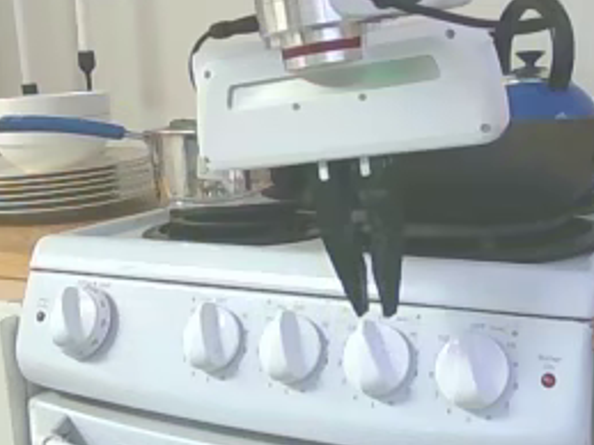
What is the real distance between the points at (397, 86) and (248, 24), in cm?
11.4
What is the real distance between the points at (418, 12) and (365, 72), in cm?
5.2
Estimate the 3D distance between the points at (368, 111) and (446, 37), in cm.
6.6
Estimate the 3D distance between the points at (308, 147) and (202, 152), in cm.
7.8
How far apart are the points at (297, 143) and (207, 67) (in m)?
0.079
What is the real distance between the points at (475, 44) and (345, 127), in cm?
9.4
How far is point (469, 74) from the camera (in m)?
0.498
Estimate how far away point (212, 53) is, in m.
0.593
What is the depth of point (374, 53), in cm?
52.5
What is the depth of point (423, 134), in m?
0.520
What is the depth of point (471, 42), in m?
0.495
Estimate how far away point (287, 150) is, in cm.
56.2
